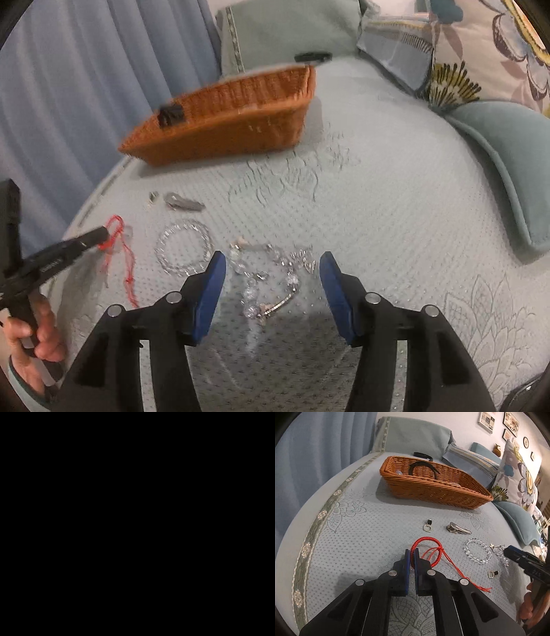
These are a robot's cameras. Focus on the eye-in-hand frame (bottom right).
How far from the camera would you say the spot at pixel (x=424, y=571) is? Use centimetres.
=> 7.6 cm
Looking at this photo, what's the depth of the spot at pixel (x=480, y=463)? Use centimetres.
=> 49.5 cm
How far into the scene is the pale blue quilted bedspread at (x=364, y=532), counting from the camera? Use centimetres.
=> 15.0 cm
